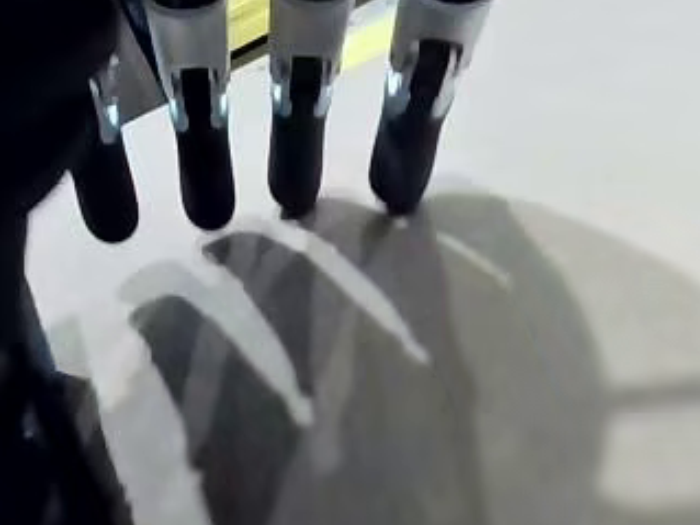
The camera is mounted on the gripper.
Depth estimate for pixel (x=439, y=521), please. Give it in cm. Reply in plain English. The distance from the camera to pixel (x=439, y=521) is 7.8 cm.
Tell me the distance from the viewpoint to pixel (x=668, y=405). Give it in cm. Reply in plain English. Relative to the camera, pixel (x=668, y=405) sits at a depth of 8.5 cm.
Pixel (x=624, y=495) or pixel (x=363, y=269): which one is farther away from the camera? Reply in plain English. Between pixel (x=624, y=495) and pixel (x=363, y=269), the more distant from the lens is pixel (x=363, y=269).
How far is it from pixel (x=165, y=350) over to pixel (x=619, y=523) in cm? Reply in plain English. distance from pixel (x=165, y=350) to pixel (x=619, y=523) is roughly 6.9 cm
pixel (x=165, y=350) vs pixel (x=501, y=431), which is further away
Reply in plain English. Between pixel (x=165, y=350) and pixel (x=501, y=431), the object deeper in the scene is pixel (x=165, y=350).
